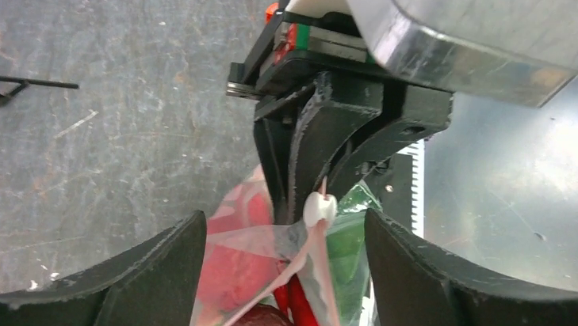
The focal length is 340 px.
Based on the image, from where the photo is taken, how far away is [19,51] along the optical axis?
560mm

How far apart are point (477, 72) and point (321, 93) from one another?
1.86 inches

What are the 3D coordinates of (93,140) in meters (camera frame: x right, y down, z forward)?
(-0.286, -0.033, 0.501)

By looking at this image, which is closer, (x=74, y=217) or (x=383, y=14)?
(x=383, y=14)

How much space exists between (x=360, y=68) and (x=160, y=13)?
0.619m

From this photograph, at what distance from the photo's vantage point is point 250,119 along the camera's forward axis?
21.05 inches

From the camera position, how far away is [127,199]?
18.39 inches

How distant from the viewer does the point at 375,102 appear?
106 mm

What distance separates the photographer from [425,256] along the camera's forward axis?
9.1 cm

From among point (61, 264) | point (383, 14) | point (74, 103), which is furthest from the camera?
point (74, 103)

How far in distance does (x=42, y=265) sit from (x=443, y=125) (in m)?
0.496

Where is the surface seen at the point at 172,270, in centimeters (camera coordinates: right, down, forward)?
(-3.6, 3.3, 10.4)

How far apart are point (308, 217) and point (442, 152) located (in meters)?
0.440

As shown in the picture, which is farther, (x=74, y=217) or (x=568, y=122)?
(x=568, y=122)

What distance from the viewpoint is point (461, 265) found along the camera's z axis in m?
0.086

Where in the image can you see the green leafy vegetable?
(347, 252)

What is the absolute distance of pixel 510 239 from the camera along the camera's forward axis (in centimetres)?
47.6

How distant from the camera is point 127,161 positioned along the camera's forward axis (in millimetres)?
491

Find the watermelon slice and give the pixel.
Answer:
(236,268)
